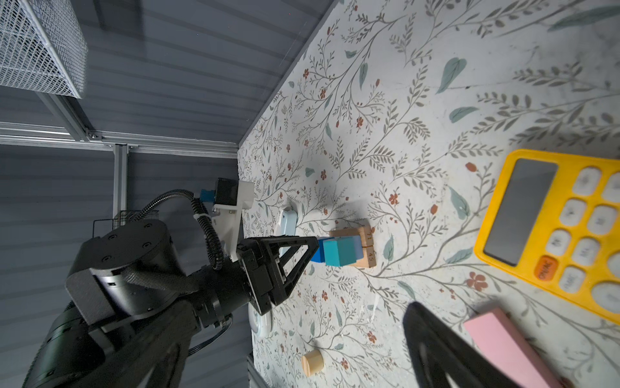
### Camera-relative depth: does the tan cylinder seen at (311, 359) move closer or farther to get to the yellow calculator seen at (550, 229)?
closer

### To get the pink block seen at (500, 341) onto the yellow calculator seen at (550, 229), is the required image direction down or up?
up

### Look at the pink block seen at (500, 341). Is the tan cylinder seen at (311, 359) farther from the camera than that, or closer?
farther

### Should the robot shift its gripper right or left to make more space between the gripper and the yellow calculator seen at (550, 229)?
left

### which way should the gripper go, right or left, to line up with the tan cylinder seen at (311, 359)?
right

### Assume the gripper stays where it is. Does the pink block seen at (500, 341) need to move right to align with it? Return a boolean.
false

### Quick one: in the image, is the tan cylinder seen at (311, 359) down or up from the yellow calculator seen at (550, 229)?
down

